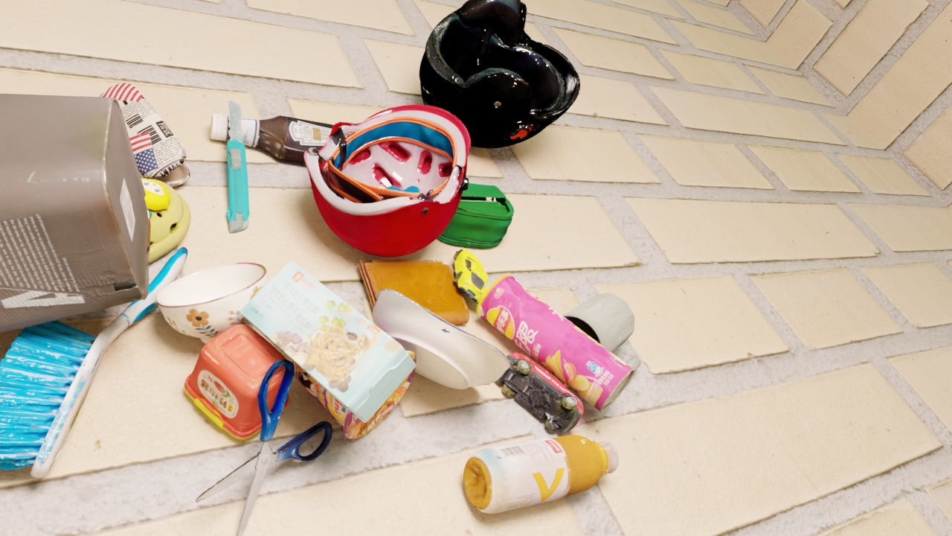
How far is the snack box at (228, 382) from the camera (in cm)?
68.7
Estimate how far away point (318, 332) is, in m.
0.64
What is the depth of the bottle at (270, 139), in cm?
100.1
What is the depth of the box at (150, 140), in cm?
86.6
